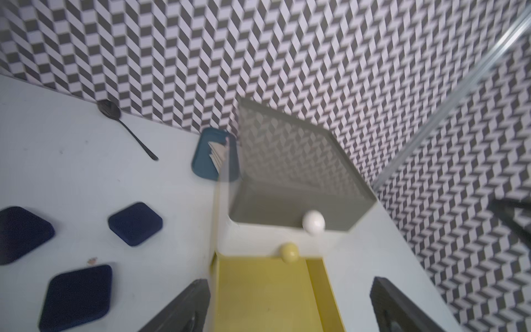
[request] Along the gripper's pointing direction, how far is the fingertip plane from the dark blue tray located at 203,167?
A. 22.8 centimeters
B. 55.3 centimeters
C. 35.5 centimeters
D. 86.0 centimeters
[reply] C. 35.5 centimeters
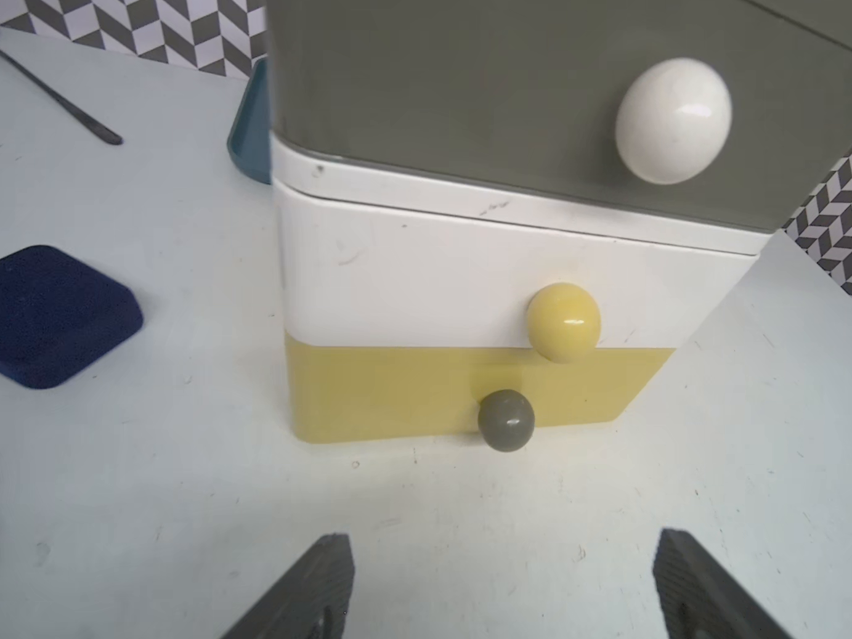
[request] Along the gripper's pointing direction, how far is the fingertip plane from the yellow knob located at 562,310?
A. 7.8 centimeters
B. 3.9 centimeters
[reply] A. 7.8 centimeters
